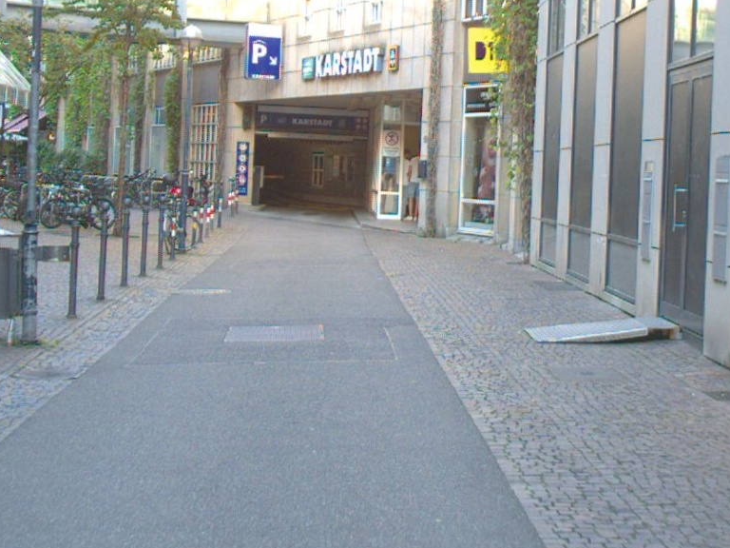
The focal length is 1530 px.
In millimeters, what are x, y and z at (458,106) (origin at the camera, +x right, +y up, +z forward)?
(2087, 3570, 34079)

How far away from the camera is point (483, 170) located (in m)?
33.5

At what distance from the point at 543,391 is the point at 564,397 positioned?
24 cm

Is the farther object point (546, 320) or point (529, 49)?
point (529, 49)

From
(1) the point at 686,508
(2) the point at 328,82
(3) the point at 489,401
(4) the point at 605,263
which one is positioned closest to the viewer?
(1) the point at 686,508

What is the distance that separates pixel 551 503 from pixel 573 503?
176mm

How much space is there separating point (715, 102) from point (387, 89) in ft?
81.8

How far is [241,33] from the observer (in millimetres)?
45140

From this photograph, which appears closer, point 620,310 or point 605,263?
point 620,310

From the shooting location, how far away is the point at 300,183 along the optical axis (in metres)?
56.8

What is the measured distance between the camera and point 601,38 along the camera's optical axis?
18.4 m

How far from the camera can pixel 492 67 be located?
28.5 metres

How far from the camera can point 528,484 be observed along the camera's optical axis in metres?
7.55

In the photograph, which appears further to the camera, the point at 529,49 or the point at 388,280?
the point at 529,49

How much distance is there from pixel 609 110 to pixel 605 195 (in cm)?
97

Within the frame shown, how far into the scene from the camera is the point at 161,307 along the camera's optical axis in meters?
17.3

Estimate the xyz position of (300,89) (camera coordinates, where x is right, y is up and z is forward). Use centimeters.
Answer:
(-179, 489, 4271)

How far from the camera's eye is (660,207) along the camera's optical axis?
14787 mm

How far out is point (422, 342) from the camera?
13.6 meters

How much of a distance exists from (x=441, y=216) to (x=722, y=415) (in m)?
24.7

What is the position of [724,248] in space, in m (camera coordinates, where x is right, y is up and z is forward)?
(2.87, 0.19, 12.18)

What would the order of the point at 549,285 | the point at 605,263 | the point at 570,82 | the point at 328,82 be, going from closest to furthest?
the point at 605,263 → the point at 549,285 → the point at 570,82 → the point at 328,82

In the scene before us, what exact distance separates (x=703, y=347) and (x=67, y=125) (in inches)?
2252
